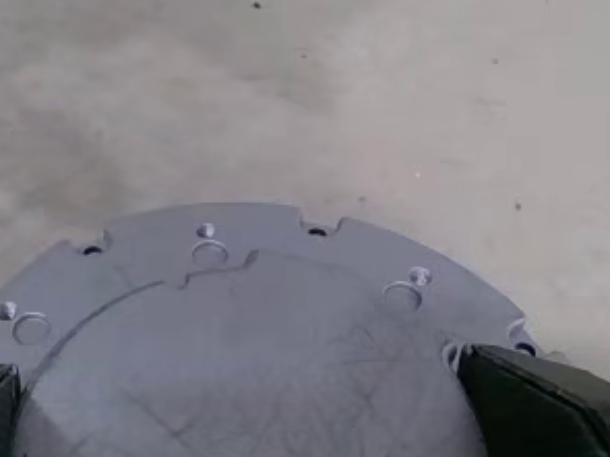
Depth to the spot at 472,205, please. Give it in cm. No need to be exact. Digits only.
17
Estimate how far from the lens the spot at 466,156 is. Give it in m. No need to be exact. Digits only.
0.18
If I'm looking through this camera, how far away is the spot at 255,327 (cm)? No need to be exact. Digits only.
10
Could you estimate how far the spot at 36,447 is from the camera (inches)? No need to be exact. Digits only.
4
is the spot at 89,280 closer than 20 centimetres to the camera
Yep
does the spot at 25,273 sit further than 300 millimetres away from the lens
Nope
